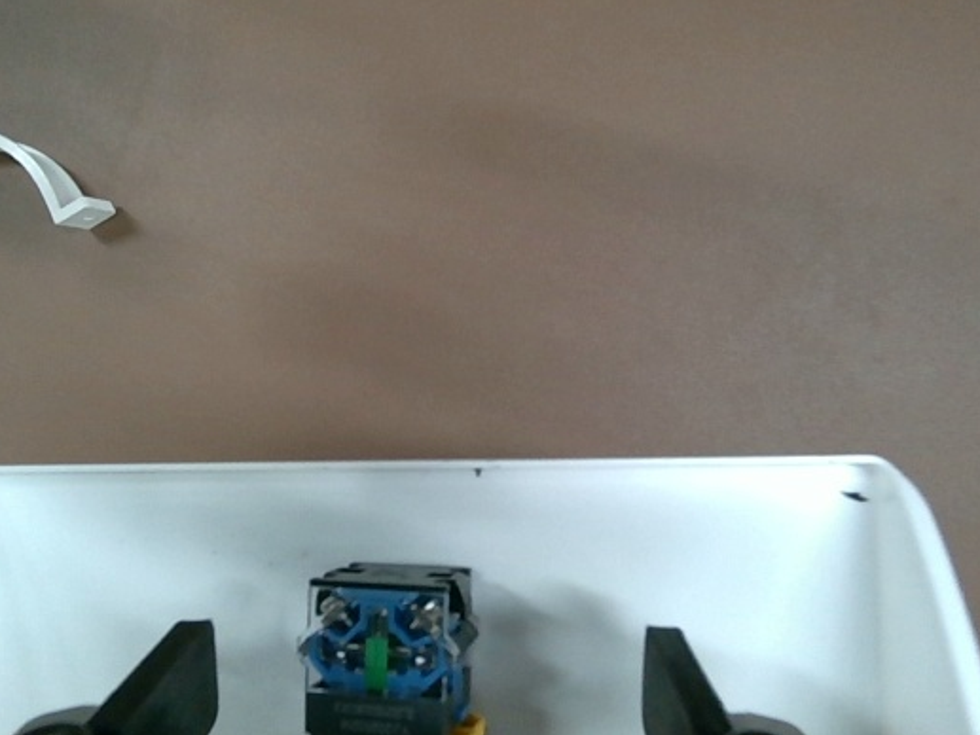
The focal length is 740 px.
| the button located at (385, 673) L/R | left |
